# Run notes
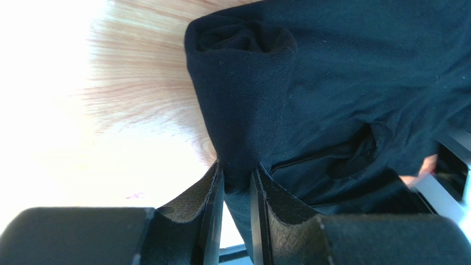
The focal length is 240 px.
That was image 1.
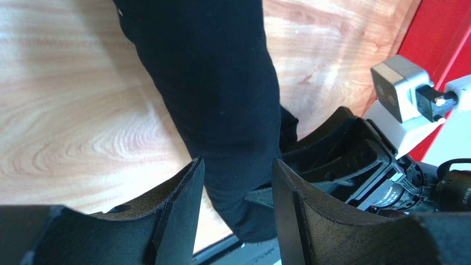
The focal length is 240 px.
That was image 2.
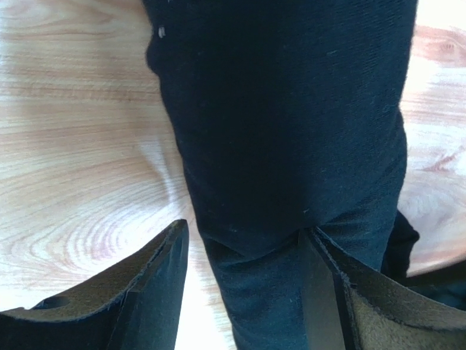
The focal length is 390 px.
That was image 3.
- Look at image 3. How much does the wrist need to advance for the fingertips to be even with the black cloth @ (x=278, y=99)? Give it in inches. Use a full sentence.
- The forward offset of the black cloth @ (x=278, y=99) from the gripper's fingertips along the gripper's pointing direction is 0.6 inches.
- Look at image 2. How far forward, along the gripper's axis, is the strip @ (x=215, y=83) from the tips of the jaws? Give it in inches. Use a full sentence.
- The forward distance from the fingertips along the gripper's pointing direction to the strip @ (x=215, y=83) is 1.3 inches.
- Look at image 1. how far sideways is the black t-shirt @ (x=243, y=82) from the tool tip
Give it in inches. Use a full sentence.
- Measured left/right from the fingertips, the black t-shirt @ (x=243, y=82) sits 0.1 inches to the right.
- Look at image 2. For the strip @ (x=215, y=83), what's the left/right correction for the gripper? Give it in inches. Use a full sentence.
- Centering the tool tip on the strip @ (x=215, y=83) calls for a sideways translation of 0.5 inches to the left.
